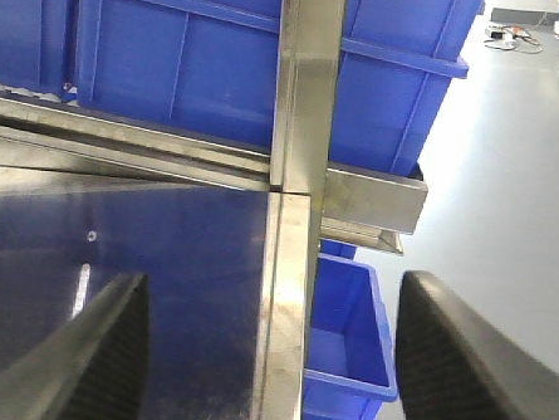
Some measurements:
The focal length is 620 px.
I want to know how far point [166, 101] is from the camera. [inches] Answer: about 30.9 inches
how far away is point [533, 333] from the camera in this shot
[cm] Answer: about 204.5 centimeters
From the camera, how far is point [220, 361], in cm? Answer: about 48.7 centimeters
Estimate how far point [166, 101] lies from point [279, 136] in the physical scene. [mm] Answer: about 176 millimeters
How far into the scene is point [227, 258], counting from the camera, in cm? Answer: about 60.5 centimeters
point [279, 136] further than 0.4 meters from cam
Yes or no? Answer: yes
